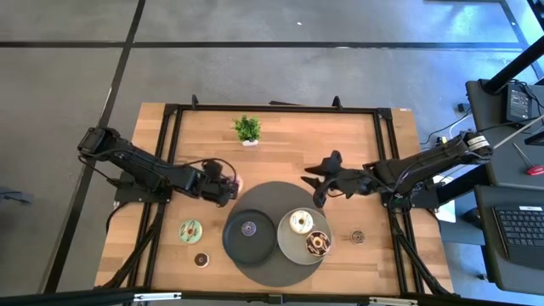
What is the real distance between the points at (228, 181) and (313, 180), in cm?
28.5
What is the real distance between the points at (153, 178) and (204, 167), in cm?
17.2
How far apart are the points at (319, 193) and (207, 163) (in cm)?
38.7
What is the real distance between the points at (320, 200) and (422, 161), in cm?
27.9
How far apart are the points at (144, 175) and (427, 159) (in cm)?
83.7
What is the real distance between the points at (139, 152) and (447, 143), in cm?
78.8
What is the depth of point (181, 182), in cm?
75.1
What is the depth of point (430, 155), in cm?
68.6
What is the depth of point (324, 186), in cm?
79.5
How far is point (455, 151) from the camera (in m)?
0.67
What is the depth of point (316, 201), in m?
0.75
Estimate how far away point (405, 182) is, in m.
0.90
